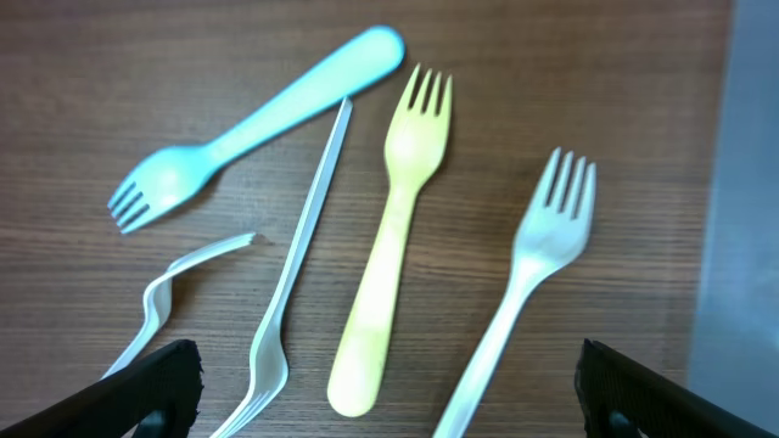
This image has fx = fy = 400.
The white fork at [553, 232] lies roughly 10.5cm from the fingertips.
